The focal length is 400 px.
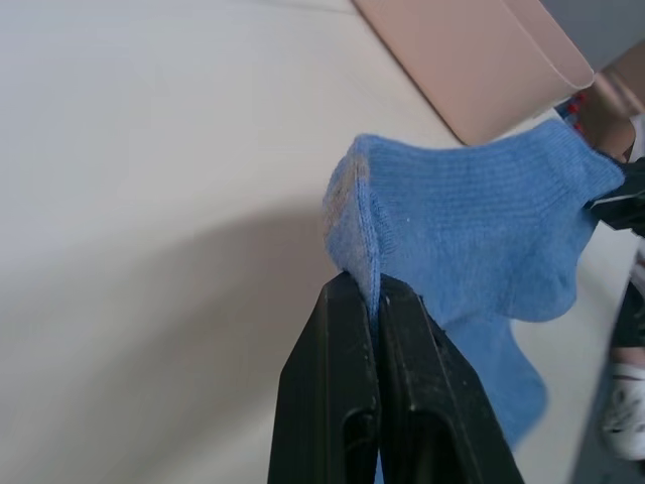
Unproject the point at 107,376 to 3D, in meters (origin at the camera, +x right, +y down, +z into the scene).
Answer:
(-0.072, 0.046, 0.132)

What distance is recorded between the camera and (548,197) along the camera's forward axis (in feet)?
0.49

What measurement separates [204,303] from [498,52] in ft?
1.04

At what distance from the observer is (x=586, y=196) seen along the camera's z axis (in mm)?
167

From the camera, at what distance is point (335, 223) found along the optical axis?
93 millimetres

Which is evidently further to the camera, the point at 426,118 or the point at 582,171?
the point at 426,118

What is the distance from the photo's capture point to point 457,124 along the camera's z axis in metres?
0.38

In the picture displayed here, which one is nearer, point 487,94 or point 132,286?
point 132,286

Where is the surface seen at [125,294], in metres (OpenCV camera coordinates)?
(-0.073, 0.020, 0.146)

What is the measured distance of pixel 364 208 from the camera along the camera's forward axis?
0.285ft

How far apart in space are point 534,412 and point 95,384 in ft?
0.79

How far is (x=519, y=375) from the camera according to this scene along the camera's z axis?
0.24m

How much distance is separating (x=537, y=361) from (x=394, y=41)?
307mm

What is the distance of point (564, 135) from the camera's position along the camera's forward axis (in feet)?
0.48

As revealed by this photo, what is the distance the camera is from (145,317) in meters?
0.15

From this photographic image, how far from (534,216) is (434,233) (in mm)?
53

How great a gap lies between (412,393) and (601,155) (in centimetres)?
16.6

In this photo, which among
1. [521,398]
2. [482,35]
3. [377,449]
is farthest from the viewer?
[482,35]

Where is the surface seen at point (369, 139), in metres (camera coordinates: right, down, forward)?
(0.012, -0.026, 0.104)

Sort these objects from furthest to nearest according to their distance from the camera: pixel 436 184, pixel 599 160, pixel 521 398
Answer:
pixel 521 398
pixel 599 160
pixel 436 184

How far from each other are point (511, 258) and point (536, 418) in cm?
14.3

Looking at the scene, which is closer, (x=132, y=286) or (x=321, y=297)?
(x=321, y=297)

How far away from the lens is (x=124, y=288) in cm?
14.7
